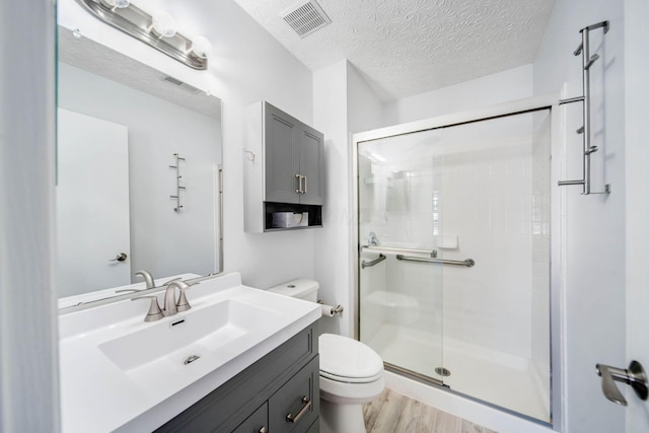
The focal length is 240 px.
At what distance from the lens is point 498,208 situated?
199 cm

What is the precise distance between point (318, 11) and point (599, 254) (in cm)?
180

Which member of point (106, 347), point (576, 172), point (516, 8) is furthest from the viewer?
point (516, 8)

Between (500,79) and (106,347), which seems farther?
(500,79)

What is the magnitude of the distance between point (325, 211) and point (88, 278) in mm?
1415

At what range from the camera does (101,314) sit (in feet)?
2.80

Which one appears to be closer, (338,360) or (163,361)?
(163,361)

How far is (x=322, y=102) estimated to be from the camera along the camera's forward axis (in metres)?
1.94

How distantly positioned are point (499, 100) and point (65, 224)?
9.41 ft

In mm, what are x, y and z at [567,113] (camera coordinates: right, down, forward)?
(1233, -525, 1199)

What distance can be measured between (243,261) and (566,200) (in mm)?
1749

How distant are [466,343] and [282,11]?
112 inches

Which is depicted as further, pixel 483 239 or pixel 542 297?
pixel 483 239

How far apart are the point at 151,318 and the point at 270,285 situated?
0.73 metres

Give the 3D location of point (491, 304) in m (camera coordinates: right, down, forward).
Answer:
(1.42, 0.75, 2.01)

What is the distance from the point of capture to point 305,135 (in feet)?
5.28

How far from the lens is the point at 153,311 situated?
0.92 m

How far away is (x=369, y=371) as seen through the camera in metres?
1.21

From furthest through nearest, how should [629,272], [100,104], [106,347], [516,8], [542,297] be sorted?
[542,297]
[516,8]
[100,104]
[106,347]
[629,272]

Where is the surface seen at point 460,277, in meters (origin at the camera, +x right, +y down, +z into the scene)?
(1.23, 0.55, 2.13)

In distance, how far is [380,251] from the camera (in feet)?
6.29

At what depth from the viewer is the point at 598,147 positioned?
0.88m

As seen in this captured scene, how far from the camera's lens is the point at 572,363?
3.69 feet
